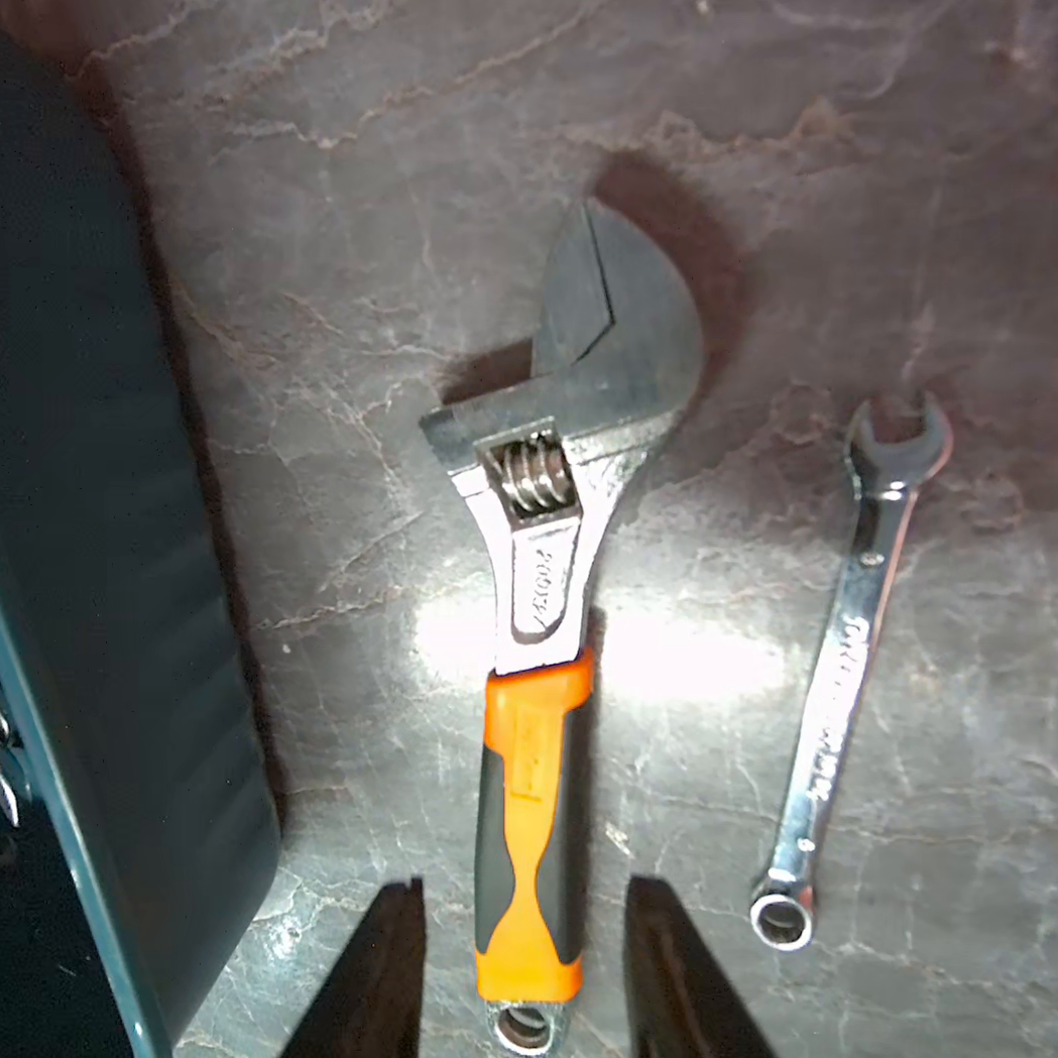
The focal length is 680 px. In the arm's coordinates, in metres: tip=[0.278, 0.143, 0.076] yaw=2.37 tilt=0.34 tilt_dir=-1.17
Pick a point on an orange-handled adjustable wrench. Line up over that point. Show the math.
Orange-handled adjustable wrench: at (534, 615)
Spot straight below the gripper: (612, 680)
Gap right in the image ≈ -0.015 m
Gap up in the image ≈ 0.017 m
Image right, in the arm's axes = (cos(yaw), sin(yaw)) = (cos(2.37), sin(2.37)) = (-0.717, 0.697)
Image up, in the arm's axes = (-sin(yaw), cos(yaw)) = (-0.697, -0.717)
Move = gap right × image right + gap up × image up = -0.015 × (-0.717, 0.697) + 0.017 × (-0.697, -0.717) = (-0.001, -0.023) m
Goal = tip + move = (0.278, 0.143) + (-0.001, -0.023) = (0.277, 0.120) m
Length of the move = √((-0.001)² + (-0.023)²) = 0.023 m
Already lined up (within 0.02 m)? 0.023 ≥ 0.02, so no
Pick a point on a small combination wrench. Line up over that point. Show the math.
Small combination wrench: at (845, 667)
Spot straight below the gripper: (612, 680)
Gap right in the image ≈ 0.047 m
Gap up in the image ≈ 0.012 m
Image right, in the arm's axes = (cos(yaw), sin(yaw)) = (cos(2.37), sin(2.37)) = (-0.717, 0.697)
Image up, in the arm's axes = (-sin(yaw), cos(yaw)) = (-0.697, -0.717)
Move = gap right × image right + gap up × image up = 0.047 × (-0.717, 0.697) + 0.012 × (-0.697, -0.717) = (-0.042, 0.024) m
Goal = tip + move = (0.278, 0.143) + (-0.042, 0.024) = (0.236, 0.167) m
Length of the move = √((-0.042)² + 0.024²) = 0.048 m
Already lined up (within 0.02 m)? 0.048 ≥ 0.02, so no
